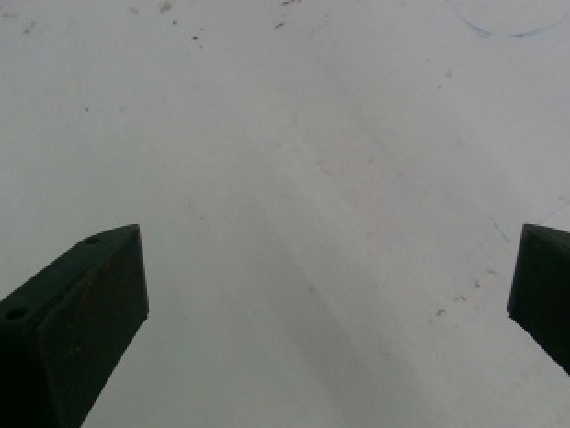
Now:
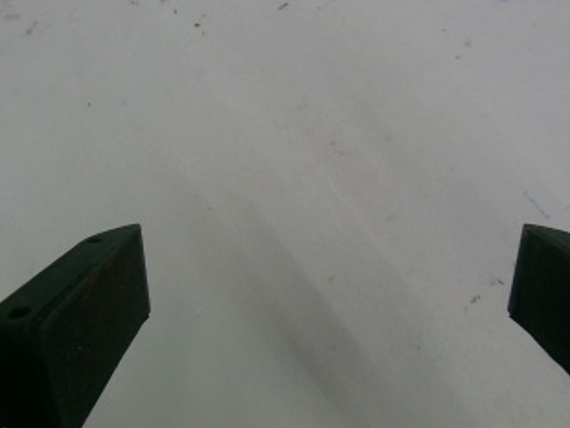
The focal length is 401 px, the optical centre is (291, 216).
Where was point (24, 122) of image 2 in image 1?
[21, 123]
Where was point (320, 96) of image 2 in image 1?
[312, 114]
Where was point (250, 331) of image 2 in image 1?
[239, 334]
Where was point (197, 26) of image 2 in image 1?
[195, 39]
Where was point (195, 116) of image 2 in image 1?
[192, 127]
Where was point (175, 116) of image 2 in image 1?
[172, 126]
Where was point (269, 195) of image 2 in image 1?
[260, 206]
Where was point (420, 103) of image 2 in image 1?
[404, 126]
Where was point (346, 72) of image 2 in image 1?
[337, 92]
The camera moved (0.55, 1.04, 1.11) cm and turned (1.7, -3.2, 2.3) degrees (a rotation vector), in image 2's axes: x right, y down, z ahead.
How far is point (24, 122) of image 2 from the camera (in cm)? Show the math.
Match in image 1: (21, 123)
Lens distortion: small
Corrected for the turn = (21, 123) rotated by (-1.7, 3.2, -2.3) degrees = (51, 148)
Disparity in x = 51 - 24 = 27 px
Pixels from centre = 51 - 291 = -240 px
Depth = (focal length * move right - pixels from centre * move ahead) / disparity = (401 * 0.55 - (-240) * 1.11) / 27 = (220.55 - (-266.4)) / 27 = 486.95 / 27 = 18.0 cm
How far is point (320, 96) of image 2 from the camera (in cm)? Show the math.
Match in image 1: (312, 114)
Lens distortion: small
Corrected for the turn = (312, 114) rotated by (-1.7, 3.2, -2.3) degrees = (330, 125)
Disparity in y = 125 - 96 = 29 px
Pixels from centre = 125 - 216 = -91 px
Depth = (focal length * move down - pixels from centre * move ahead) / disparity = (401 * 1.04 - (-91) * 1.11) / 29 = (417.04 - (-101.01)) / 29 = 518.05 / 29 = 17.9 cm
